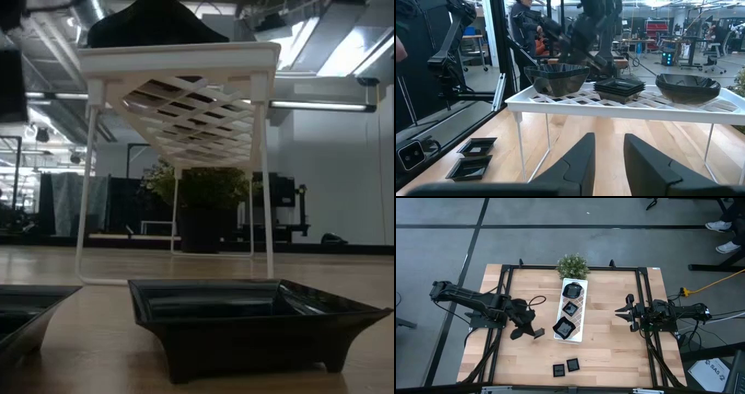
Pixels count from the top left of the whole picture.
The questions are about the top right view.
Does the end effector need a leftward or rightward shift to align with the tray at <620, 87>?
right
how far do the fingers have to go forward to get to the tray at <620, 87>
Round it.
9 inches
